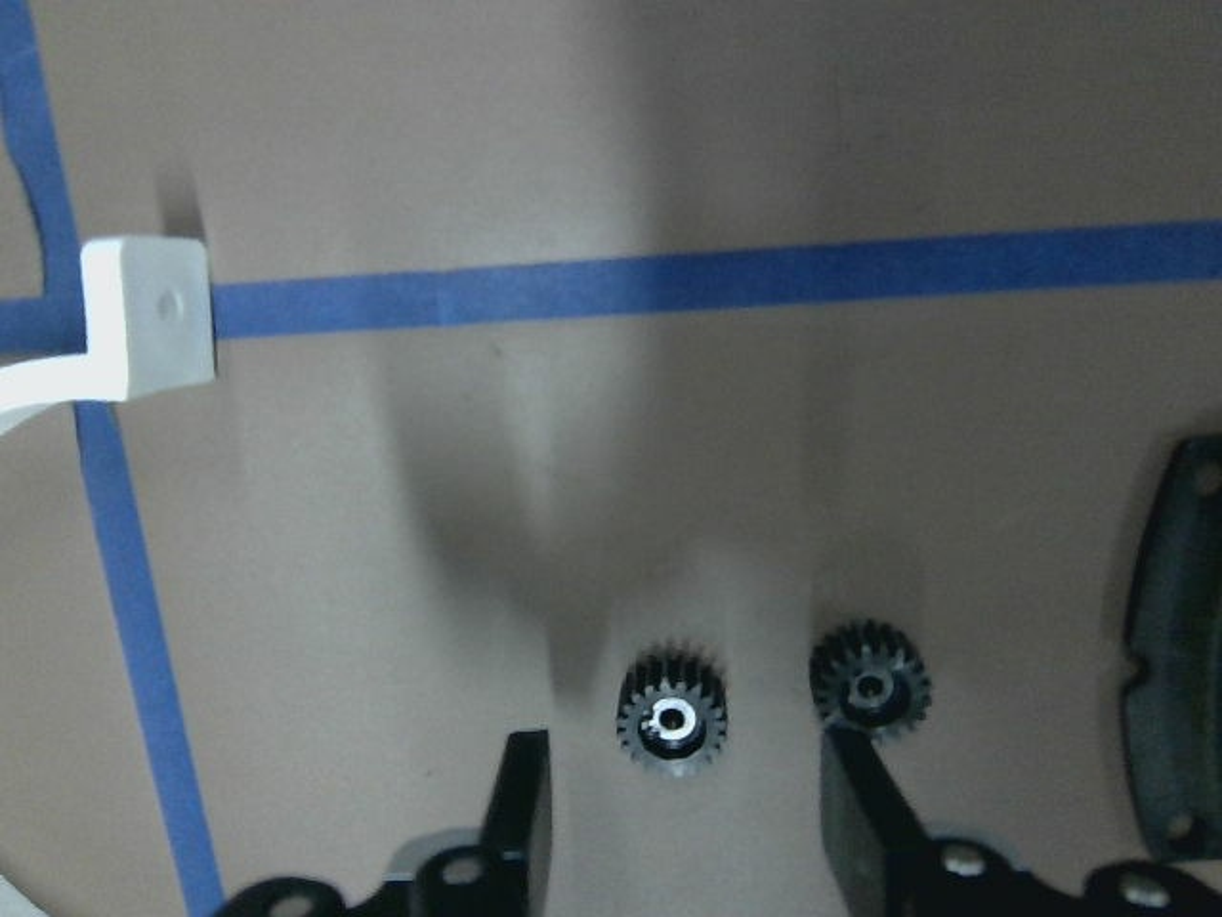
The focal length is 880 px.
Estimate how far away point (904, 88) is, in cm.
16.1
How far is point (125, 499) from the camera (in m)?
0.185
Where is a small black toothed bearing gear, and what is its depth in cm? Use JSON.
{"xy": [673, 696], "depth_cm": 18.3}
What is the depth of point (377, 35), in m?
0.162
